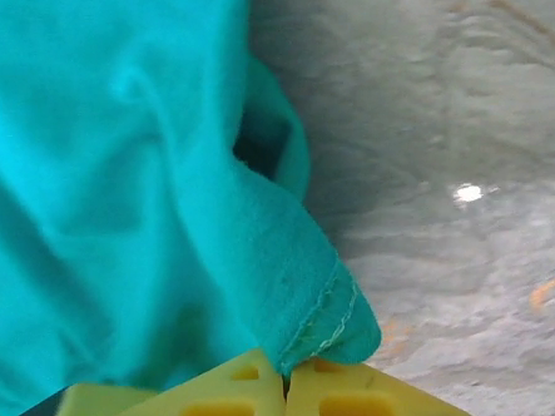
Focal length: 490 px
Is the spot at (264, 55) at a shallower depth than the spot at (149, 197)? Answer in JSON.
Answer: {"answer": true}
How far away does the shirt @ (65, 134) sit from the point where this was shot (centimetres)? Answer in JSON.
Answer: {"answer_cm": 12.9}
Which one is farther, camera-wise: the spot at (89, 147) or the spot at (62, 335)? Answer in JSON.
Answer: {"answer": "spot at (62, 335)"}
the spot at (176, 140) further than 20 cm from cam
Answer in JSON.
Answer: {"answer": false}
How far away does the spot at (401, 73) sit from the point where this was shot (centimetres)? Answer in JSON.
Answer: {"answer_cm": 9.9}
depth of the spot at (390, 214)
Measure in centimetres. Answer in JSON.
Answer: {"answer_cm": 11.9}
